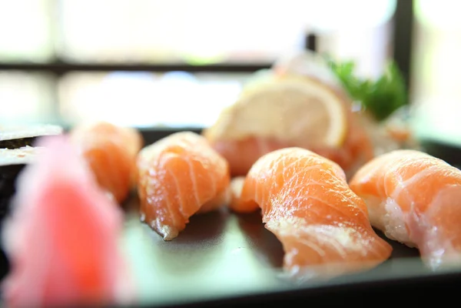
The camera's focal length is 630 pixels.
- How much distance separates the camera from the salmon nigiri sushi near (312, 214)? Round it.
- ~21cm
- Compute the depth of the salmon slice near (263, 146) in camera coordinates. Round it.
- ~30cm
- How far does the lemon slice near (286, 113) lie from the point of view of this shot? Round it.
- ~30cm
